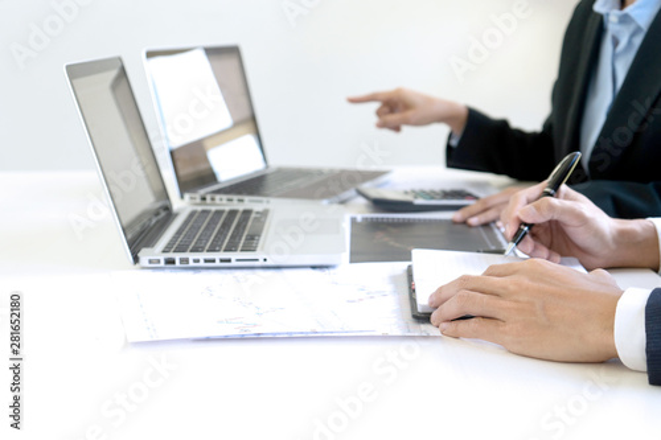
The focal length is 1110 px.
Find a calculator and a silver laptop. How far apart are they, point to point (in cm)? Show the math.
Calculator: at (418, 198), depth ≈ 136.2 cm
Silver laptop: at (189, 222), depth ≈ 123.4 cm
Offset in the image plane ≈ 26.5 cm
Depth offset = 136.2 - 123.4 = 12.8 cm
Straight-line distance = √(offset in the image plane² + depth offset²) = √(26.5² + 12.8²) = 29.4 cm
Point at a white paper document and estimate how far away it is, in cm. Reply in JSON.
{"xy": [267, 303], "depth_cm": 103.8}
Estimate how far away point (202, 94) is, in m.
1.466
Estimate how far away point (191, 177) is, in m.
1.401
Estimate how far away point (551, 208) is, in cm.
109.7
